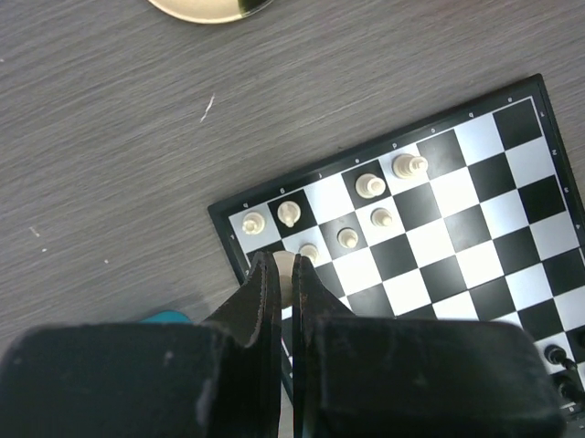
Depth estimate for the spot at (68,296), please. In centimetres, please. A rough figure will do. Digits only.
32
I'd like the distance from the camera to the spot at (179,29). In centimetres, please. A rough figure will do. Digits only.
29
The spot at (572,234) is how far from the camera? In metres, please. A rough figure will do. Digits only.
0.29
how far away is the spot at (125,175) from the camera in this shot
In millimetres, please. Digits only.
303
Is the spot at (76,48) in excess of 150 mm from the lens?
yes
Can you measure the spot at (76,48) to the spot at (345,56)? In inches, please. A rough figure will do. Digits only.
9
